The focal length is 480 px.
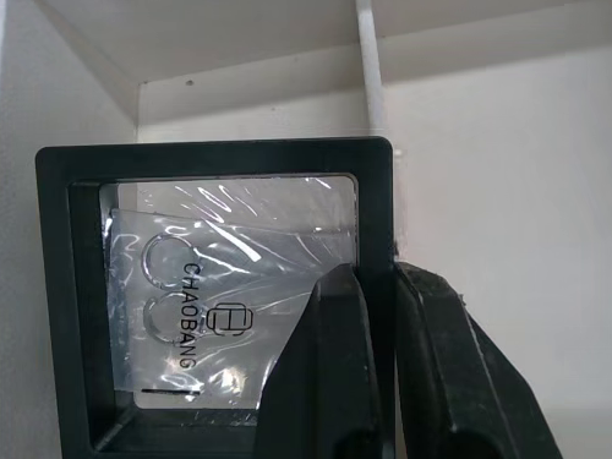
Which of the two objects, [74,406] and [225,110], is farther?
[225,110]

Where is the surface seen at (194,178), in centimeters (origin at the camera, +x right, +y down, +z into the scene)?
(-2.2, -1.0, 9.8)

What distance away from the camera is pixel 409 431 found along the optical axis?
0.075 m

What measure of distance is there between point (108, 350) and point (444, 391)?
0.243 feet

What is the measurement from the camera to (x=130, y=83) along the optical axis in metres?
0.165

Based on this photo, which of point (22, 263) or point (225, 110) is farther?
point (225, 110)

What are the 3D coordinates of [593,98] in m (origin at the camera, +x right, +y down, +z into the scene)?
(0.081, -0.037, 0.132)

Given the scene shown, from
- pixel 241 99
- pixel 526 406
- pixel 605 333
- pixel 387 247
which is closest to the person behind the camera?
pixel 526 406

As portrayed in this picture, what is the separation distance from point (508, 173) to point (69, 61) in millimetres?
127

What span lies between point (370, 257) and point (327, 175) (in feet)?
0.059

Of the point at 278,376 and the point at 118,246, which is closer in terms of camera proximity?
the point at 278,376

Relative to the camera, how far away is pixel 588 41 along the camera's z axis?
136mm

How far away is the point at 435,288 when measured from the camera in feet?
0.262

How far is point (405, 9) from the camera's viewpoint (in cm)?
13.7

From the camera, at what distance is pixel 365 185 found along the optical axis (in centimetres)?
9.4

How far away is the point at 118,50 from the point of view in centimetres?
14.9

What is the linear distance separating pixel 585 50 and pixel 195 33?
114 mm

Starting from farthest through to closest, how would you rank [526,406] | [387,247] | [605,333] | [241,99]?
1. [241,99]
2. [605,333]
3. [387,247]
4. [526,406]

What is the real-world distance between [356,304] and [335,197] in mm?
33

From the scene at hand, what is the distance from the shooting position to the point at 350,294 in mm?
77

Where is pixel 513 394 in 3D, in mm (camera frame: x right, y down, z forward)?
(27, 21, 61)

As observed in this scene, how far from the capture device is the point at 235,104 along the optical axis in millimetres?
158

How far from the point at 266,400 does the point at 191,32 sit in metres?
0.116
